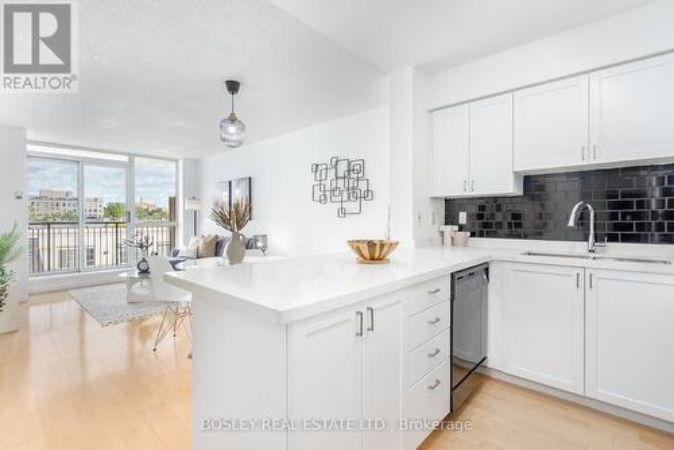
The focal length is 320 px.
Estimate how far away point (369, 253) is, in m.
1.814
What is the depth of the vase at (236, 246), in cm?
240.2
